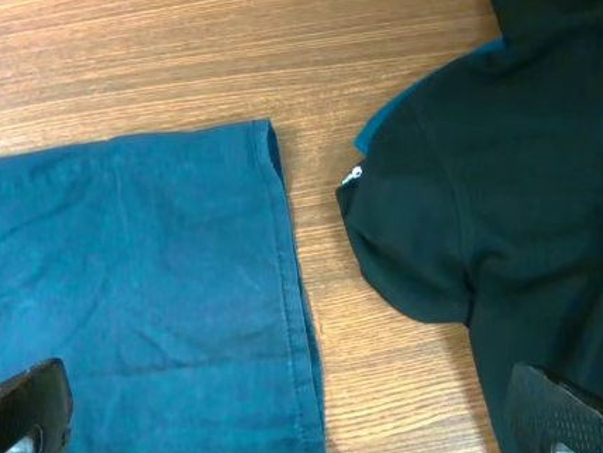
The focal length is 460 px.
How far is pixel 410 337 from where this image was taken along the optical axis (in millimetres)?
308

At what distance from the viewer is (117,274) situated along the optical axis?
31.1 cm

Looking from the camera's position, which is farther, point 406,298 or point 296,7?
point 296,7

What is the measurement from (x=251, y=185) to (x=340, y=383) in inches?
5.78

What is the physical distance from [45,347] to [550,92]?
388 mm

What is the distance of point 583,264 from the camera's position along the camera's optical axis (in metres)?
0.294

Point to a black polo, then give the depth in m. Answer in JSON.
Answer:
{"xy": [585, 147], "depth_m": 0.313}

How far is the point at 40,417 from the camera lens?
3.28 inches

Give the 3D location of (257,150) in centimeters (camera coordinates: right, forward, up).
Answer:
(-3.2, 32.9, 5.5)

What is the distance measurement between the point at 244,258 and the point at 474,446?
0.630 feet

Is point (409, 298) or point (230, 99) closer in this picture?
point (409, 298)

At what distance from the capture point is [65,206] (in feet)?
1.051

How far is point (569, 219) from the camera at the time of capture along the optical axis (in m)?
0.302

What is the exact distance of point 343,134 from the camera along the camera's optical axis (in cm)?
33.6

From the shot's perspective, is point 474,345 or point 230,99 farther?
point 230,99

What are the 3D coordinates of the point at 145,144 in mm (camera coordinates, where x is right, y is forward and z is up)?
(-113, 330, 60)

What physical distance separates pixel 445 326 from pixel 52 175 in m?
0.295

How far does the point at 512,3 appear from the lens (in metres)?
0.338
